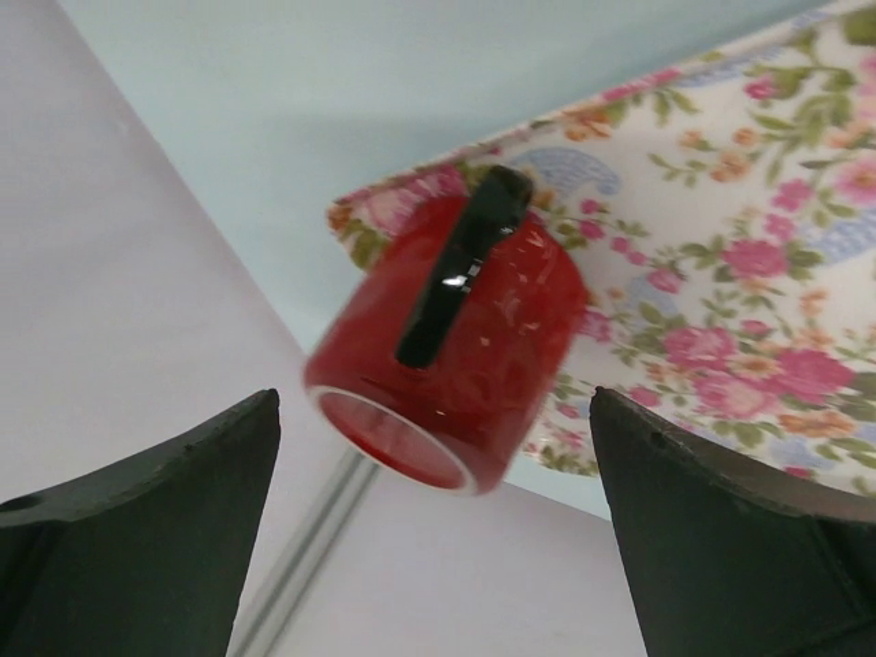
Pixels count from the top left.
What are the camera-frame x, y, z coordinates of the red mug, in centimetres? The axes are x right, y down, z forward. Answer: (-0.3, 1.1, 16.3)
